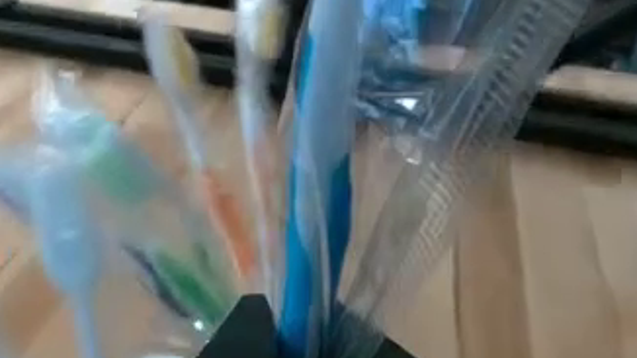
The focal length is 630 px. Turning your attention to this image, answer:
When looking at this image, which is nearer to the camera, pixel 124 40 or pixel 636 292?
pixel 636 292

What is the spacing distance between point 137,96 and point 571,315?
1.241ft

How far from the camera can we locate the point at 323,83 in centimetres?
7.0

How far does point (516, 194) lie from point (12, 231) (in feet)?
1.204

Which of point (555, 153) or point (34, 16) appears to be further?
point (34, 16)

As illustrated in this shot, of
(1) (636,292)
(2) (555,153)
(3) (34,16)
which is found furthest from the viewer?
(3) (34,16)

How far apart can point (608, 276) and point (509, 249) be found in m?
0.064

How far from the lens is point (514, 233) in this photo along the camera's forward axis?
1.519ft

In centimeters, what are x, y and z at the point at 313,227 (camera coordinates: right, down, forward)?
(-0.1, 0.5, 7.0)

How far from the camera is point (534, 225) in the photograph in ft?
1.561

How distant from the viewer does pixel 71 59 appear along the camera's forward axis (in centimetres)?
59.0

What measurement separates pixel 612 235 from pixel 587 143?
0.122 m

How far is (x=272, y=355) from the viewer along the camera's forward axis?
81 millimetres

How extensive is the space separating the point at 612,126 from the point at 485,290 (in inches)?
10.36

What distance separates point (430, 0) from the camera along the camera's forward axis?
0.073m

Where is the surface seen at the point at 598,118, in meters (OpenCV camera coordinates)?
(0.245, -0.052, 0.602)

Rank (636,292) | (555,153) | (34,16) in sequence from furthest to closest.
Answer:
(34,16)
(555,153)
(636,292)

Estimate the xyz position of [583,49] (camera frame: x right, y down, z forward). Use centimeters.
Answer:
(20.2, -9.8, 52.7)

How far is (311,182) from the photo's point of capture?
0.071 m

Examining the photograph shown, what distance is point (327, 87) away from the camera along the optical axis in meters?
0.070

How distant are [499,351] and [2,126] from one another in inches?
15.84

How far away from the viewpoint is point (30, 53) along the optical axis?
59.8cm
